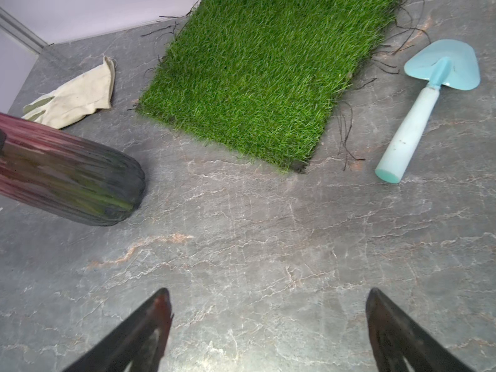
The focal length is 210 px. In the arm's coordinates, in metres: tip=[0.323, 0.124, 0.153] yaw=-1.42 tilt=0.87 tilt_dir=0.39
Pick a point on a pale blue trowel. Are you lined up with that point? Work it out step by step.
Pale blue trowel: at (425, 107)
Where the gripper would land if lowered straight down: (302, 286)
Error right in the image ≈ 0.141 m
Error up in the image ≈ 0.165 m
Image right, in the arm's axes = (cos(yaw), sin(yaw)) = (cos(-1.42), sin(-1.42)) = (0.150, -0.989)
Image up, in the arm's axes = (-sin(yaw), cos(yaw)) = (0.989, 0.150)
Move = error right · image right + error up · image up = 0.141 · (0.150, -0.989) + 0.165 · (0.989, 0.150) = (0.184, -0.115) m
Target = tip + move = (0.323, 0.124) + (0.184, -0.115) = (0.507, 0.009) m
Distance to move = √(0.184² + (-0.115)²) = 0.217 m
Lined up (within 0.02 m)? 0.217 ≥ 0.02, so no
